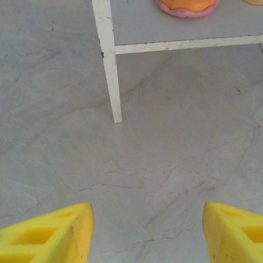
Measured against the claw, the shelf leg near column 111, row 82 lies left.
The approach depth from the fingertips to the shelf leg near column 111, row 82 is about 0.154m.
